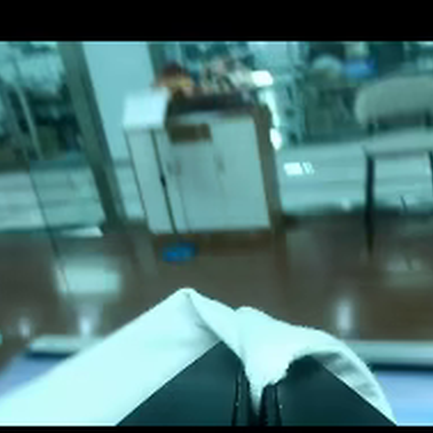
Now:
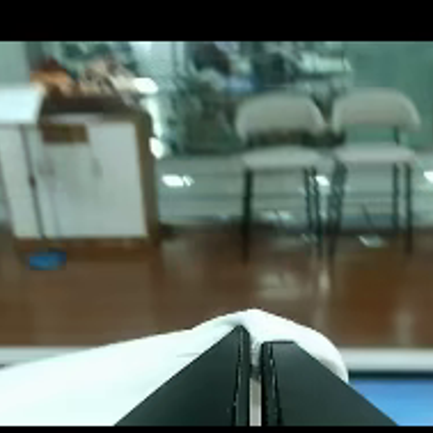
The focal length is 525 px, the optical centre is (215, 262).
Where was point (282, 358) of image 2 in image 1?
on the gripper
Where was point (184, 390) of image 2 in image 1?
on the gripper
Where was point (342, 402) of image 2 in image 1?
on the gripper
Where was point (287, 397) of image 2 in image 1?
on the gripper
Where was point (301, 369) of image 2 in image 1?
on the gripper
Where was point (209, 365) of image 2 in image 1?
on the gripper
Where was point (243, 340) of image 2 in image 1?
on the gripper
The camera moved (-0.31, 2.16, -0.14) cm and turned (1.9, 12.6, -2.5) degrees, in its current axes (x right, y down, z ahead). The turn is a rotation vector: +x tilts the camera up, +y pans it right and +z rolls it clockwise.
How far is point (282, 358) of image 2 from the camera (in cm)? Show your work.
In image 1: it moves with the camera, so can't triangulate
Depth by eye: about 14.0 cm
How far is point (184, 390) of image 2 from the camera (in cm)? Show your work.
In image 1: it moves with the camera, so can't triangulate
Depth by eye: about 11.8 cm
